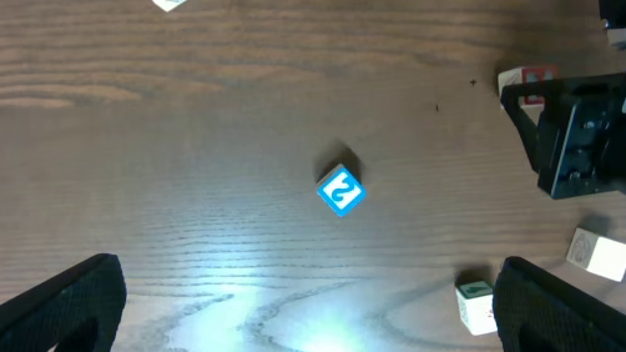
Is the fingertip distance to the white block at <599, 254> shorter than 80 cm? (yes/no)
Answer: yes
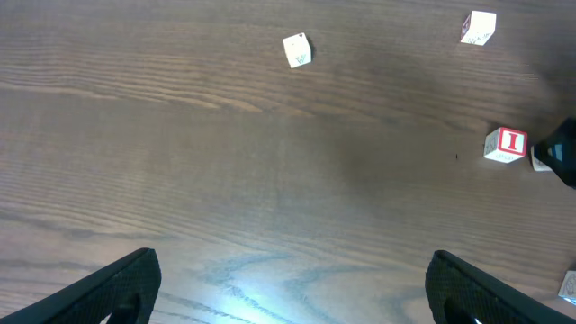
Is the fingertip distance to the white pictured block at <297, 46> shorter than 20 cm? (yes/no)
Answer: no
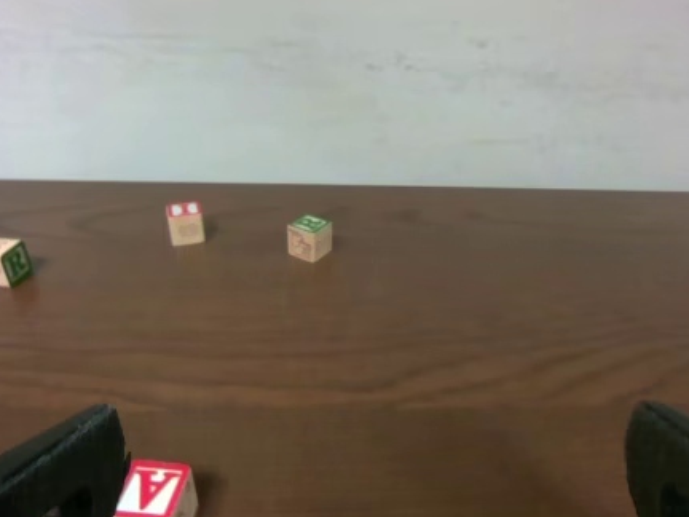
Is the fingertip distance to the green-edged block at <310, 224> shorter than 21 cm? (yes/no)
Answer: no
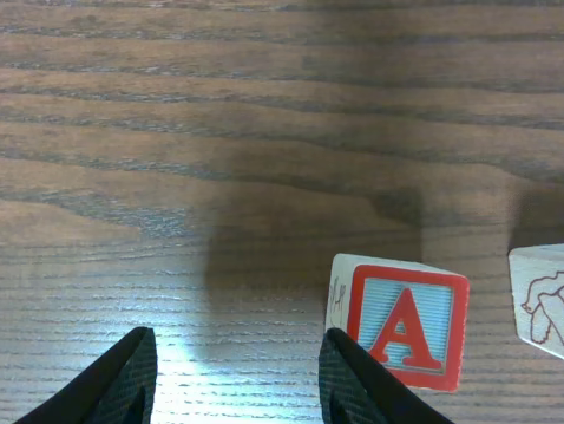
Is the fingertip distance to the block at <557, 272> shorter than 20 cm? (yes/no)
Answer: yes
